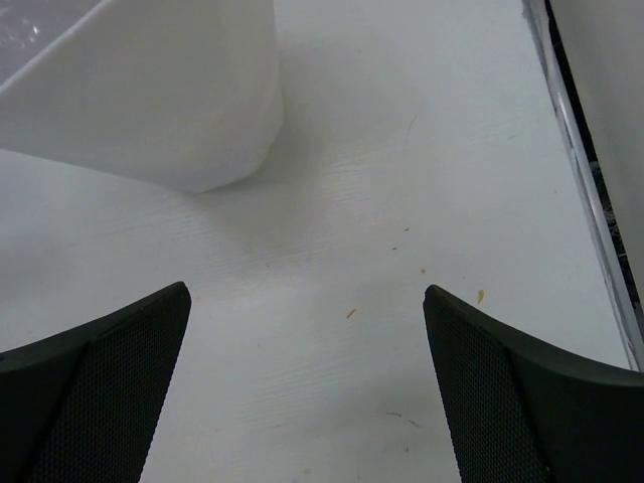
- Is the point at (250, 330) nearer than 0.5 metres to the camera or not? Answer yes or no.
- Yes
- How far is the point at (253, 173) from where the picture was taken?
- 0.394 metres
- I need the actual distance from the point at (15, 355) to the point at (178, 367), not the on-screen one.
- 0.339 metres
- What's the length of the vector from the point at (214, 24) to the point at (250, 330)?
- 0.294 metres
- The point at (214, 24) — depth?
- 0.156 metres
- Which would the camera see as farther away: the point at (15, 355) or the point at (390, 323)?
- The point at (390, 323)
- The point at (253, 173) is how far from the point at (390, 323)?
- 0.202 metres
